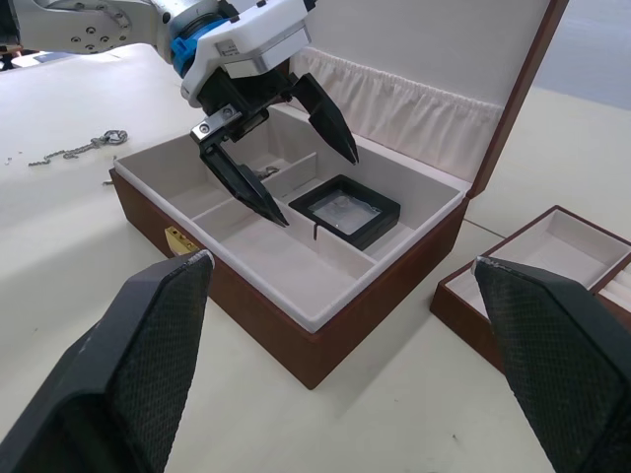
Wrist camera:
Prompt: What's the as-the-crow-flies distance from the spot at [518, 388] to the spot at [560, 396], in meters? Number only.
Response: 0.015

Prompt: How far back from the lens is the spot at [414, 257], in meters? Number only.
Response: 0.251

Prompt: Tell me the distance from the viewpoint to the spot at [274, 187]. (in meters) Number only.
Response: 0.347

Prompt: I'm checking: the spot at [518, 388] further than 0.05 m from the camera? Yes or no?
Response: yes

